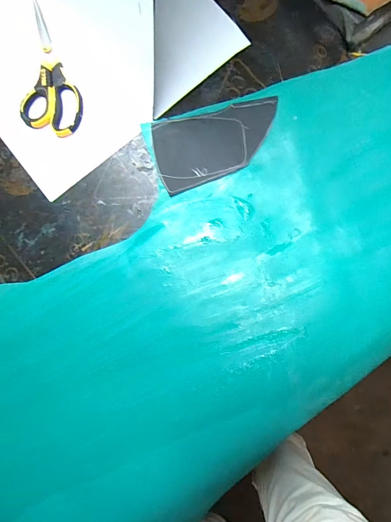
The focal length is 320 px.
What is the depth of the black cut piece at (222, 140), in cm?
41.7
